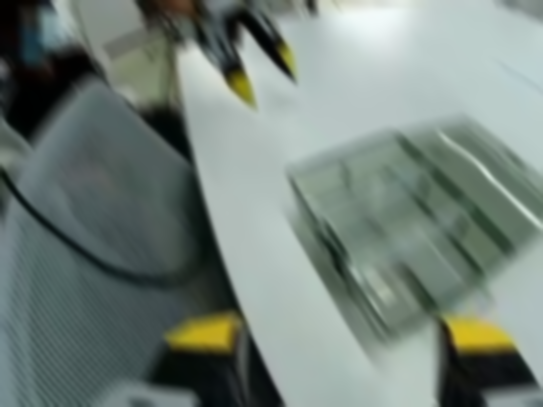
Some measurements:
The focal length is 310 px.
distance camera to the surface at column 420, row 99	38 centimeters
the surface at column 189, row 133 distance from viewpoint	42 centimeters
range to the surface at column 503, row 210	22 centimeters
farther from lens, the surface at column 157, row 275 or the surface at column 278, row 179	the surface at column 278, row 179
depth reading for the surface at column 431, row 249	23 centimeters
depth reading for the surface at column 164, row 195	31 centimeters
